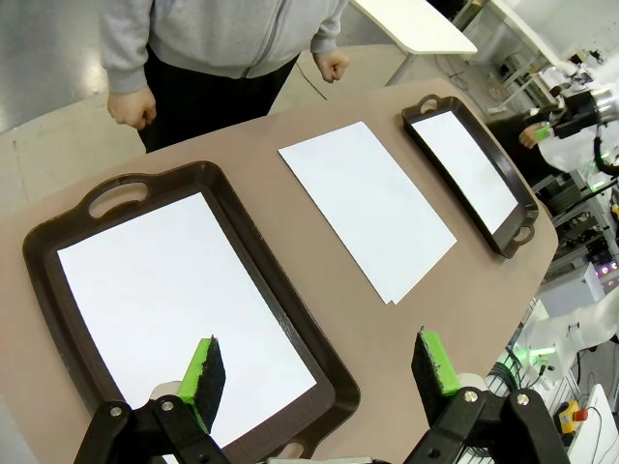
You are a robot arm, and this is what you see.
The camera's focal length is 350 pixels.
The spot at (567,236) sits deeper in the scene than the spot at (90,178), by 154.5 cm.
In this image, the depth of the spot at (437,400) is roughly 10.0 cm.
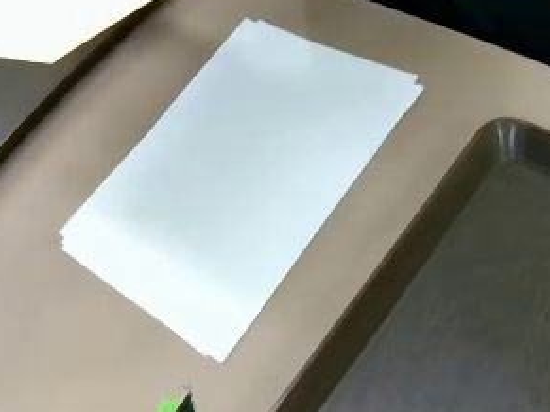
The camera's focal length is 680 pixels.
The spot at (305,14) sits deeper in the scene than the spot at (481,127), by 17.6 cm.
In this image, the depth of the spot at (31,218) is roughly 65.4 cm.
